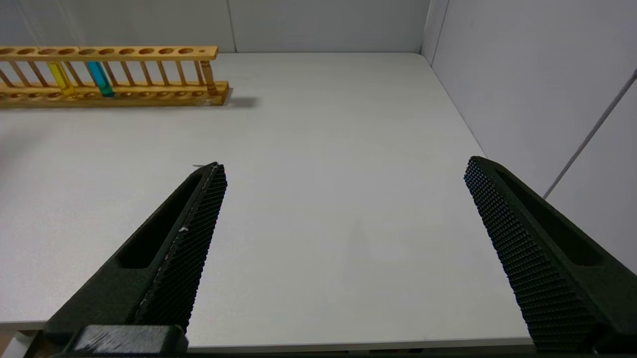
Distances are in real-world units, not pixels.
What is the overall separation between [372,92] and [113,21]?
0.580m

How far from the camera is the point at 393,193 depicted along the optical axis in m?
0.416

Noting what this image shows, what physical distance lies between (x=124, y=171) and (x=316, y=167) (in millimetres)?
241

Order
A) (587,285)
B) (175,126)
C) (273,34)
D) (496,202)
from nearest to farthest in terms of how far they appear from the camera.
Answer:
(587,285) < (496,202) < (175,126) < (273,34)

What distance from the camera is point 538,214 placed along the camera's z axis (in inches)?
3.77

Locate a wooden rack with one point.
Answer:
(150, 50)

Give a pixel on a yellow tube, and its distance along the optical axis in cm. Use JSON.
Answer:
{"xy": [61, 78], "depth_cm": 52.2}

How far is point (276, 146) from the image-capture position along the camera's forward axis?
1.569ft

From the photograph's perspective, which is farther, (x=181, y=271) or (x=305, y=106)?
(x=305, y=106)

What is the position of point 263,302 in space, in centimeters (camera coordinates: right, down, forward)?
(-4.8, 10.0, 27.1)

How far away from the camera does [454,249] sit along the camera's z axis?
352mm

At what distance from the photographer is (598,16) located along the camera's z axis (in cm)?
31.4

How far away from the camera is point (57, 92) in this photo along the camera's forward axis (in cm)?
51.8

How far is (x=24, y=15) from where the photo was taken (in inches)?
26.41

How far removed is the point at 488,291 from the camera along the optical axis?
314 mm

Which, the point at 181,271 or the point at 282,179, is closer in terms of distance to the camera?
the point at 181,271

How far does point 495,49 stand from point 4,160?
66.5 centimetres

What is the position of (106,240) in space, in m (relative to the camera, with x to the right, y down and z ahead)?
(-0.199, 0.053, 0.298)

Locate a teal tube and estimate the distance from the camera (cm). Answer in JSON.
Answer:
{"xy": [99, 79], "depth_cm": 52.0}

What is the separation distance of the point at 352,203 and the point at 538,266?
312mm
